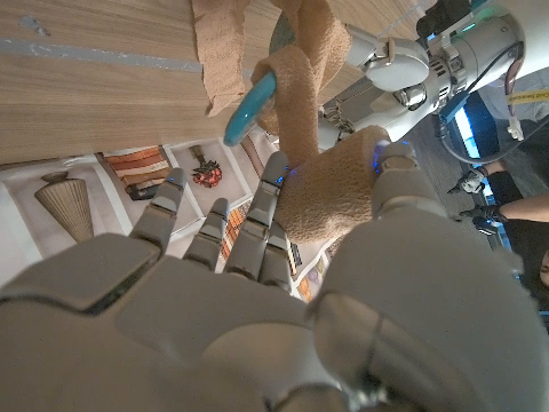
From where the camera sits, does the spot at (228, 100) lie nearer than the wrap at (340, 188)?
no
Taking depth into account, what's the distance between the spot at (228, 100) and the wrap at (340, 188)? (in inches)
about 18.6 inches
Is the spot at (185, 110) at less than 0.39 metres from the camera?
no
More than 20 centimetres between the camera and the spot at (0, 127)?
yes
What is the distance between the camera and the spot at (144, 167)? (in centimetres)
about 56.6 centimetres
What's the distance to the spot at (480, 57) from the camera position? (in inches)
about 10.1 inches
